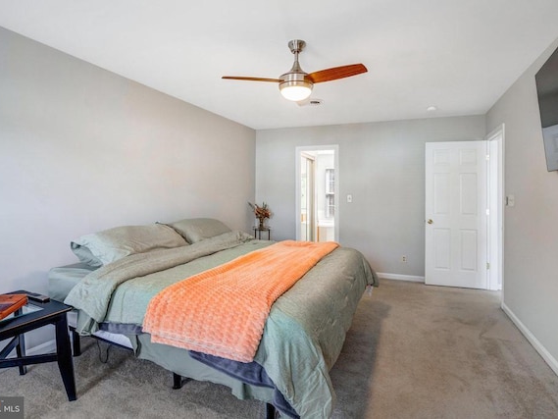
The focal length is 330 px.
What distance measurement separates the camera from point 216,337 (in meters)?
1.71

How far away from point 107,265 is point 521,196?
3685 millimetres

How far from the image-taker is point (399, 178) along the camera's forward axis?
498 centimetres

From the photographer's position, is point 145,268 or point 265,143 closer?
point 145,268

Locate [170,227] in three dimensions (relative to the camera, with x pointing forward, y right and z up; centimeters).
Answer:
(342, -115, -19)

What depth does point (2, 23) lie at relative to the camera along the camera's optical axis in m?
2.22

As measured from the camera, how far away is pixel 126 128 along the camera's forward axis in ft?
10.7

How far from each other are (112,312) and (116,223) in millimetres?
1304

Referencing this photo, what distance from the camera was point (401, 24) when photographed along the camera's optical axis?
222 centimetres

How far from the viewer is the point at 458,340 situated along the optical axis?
2.95m

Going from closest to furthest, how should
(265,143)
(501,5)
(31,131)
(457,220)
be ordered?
1. (501,5)
2. (31,131)
3. (457,220)
4. (265,143)

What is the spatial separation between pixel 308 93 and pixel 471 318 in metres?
2.86

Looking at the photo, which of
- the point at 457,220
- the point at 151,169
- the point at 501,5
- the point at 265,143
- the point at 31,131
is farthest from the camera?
the point at 265,143

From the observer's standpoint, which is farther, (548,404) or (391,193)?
(391,193)

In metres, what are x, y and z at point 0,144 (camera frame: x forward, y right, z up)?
(2.28, -1.98, 0.46)

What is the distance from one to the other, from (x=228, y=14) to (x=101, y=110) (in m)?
1.64

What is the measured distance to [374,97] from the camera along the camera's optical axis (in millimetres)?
3846

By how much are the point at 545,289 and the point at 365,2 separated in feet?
8.34

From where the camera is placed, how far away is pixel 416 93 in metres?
3.72

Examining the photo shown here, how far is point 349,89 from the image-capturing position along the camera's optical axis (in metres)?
3.57

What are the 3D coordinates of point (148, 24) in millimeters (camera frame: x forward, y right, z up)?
(2200, -884, 1254)

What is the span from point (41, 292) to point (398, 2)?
326 cm
